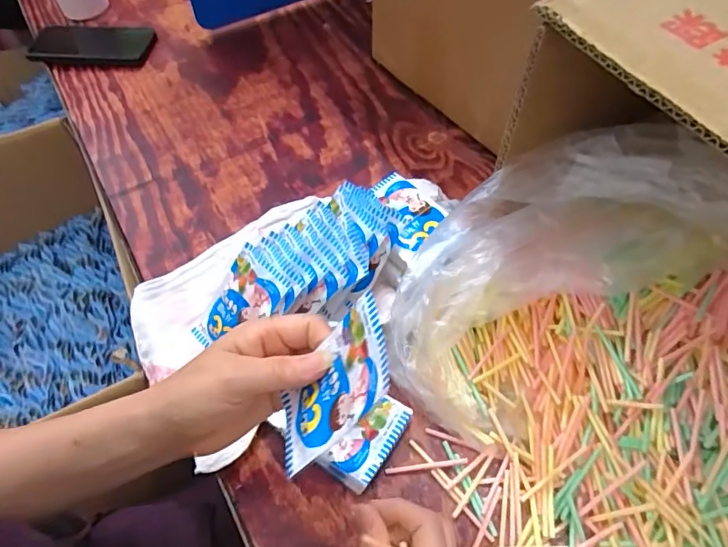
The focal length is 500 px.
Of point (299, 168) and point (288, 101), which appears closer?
point (299, 168)

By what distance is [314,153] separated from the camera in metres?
0.592

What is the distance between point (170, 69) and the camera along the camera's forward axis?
2.200 feet

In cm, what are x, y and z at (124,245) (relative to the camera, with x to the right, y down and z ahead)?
(-24.8, -2.9, 52.2)

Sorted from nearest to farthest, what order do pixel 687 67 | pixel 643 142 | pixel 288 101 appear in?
pixel 687 67 < pixel 643 142 < pixel 288 101

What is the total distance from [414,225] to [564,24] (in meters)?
0.221

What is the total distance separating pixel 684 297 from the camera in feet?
1.323

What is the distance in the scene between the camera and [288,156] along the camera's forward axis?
58.8 cm

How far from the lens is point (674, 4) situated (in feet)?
0.960

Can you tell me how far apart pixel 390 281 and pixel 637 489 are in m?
0.250

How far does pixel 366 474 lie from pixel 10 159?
618 mm

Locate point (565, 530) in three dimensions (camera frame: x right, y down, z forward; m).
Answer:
(0.148, 0.188, 0.371)

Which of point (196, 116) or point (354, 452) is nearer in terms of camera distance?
point (354, 452)

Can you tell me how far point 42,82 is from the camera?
1.007 m

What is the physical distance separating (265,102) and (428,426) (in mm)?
445

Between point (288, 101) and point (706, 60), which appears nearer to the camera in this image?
point (706, 60)

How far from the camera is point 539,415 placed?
400mm

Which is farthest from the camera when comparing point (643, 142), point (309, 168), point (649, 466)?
point (309, 168)

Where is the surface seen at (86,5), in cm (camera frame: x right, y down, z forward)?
(-41.0, -39.4, 74.2)

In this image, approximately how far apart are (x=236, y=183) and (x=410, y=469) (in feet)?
1.174

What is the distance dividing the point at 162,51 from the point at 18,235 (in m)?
0.354

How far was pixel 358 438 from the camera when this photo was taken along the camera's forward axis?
40.0cm

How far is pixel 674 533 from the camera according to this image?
34.2 centimetres
